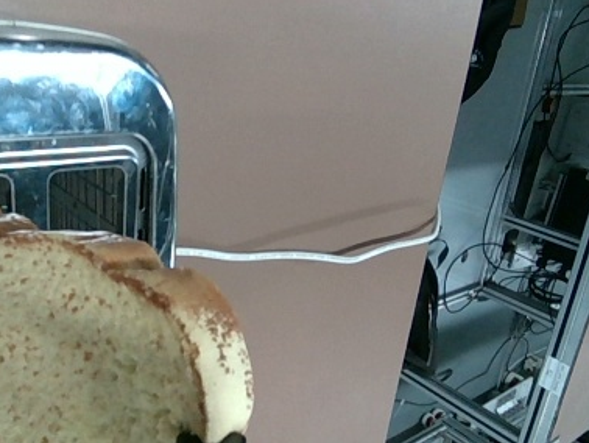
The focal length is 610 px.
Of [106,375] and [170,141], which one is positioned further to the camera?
[170,141]

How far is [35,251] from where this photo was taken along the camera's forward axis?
177mm

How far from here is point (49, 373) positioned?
178mm

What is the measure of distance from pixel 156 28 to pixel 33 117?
0.790 ft

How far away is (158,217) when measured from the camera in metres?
0.297

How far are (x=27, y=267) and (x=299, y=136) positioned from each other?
0.426 m

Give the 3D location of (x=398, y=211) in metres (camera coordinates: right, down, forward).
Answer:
(0.121, -0.011, 0.723)

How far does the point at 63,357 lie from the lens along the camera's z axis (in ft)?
0.569

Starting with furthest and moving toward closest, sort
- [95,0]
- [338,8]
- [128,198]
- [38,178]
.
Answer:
[338,8]
[95,0]
[128,198]
[38,178]

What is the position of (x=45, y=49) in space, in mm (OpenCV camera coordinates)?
(-100, -69, 237)

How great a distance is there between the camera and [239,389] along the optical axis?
0.485ft

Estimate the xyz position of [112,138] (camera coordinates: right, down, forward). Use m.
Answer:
(-0.081, -0.037, 0.265)

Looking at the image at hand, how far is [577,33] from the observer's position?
2.185 meters

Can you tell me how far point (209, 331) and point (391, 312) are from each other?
66.3cm

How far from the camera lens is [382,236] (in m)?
0.721

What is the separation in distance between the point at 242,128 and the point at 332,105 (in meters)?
0.109

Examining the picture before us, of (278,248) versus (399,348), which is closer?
(278,248)

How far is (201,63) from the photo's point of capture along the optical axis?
0.492 metres

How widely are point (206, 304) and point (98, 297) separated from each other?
33 millimetres

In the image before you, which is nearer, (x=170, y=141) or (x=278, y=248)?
(x=170, y=141)

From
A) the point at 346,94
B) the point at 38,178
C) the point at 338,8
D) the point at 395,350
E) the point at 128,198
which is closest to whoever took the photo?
the point at 38,178

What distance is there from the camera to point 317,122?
1.955ft

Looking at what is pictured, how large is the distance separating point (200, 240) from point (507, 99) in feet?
5.720
